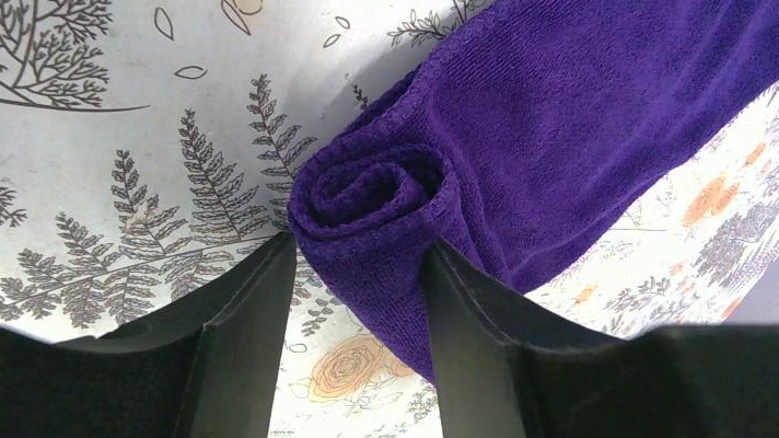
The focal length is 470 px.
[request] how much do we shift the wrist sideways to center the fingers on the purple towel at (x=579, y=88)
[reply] 0.080 metres to the right
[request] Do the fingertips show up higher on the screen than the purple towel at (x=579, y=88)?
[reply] no
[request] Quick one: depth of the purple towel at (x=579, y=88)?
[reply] about 0.168 metres
